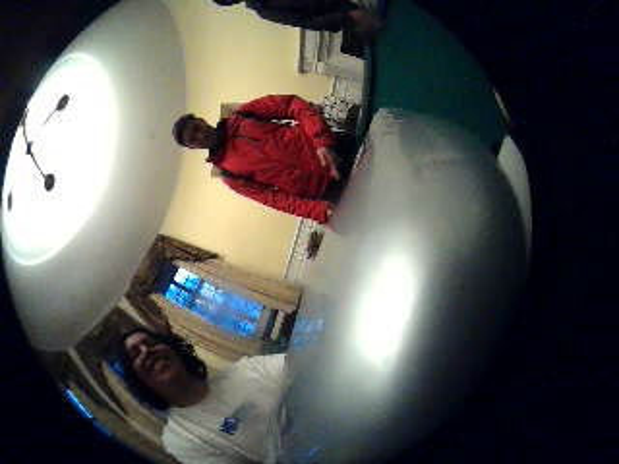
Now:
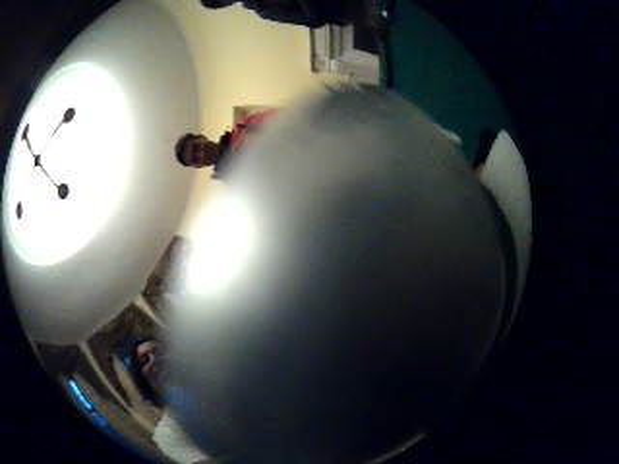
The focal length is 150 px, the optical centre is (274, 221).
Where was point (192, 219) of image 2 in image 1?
[175, 218]
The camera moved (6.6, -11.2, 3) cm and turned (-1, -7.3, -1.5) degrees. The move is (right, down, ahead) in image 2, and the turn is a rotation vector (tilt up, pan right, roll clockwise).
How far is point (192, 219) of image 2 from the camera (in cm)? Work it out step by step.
Match in image 1: (175, 218)
Lens distortion: too large to triangulate
Estimated depth ≈ 285.6 cm
